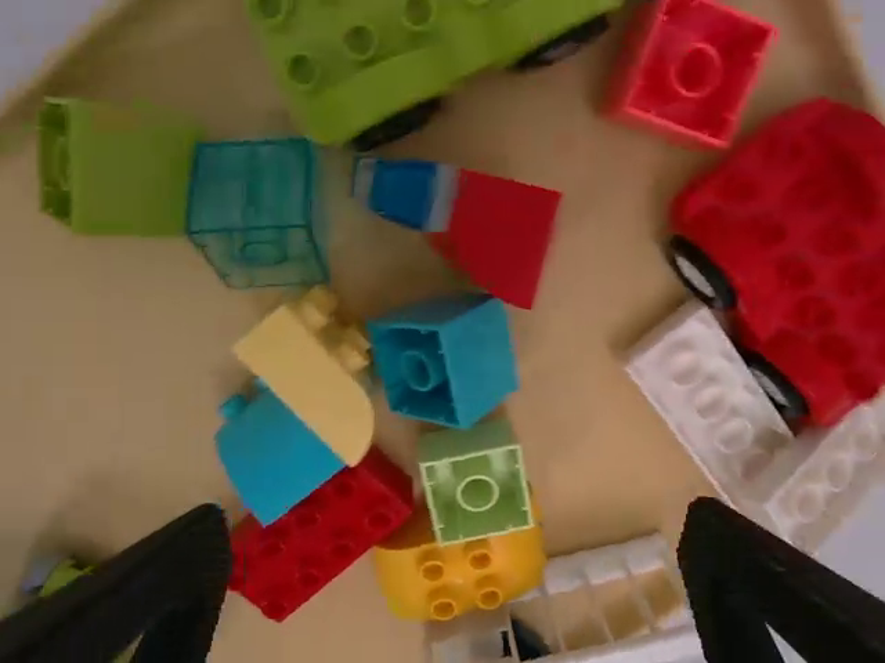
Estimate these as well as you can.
**Question:** Can you estimate how wide the teal hollow block @ 444,348 actually is? Roughly is fine.
**Answer:** about 4 cm

**Question:** Is it the yellow block @ 306,355 or the red block @ 291,558 that's farther from the camera?
**Answer:** the red block

**Question:** How far does the camera sit from the teal hollow block @ 444,348? Roughly is fine.
**Answer:** about 15 cm

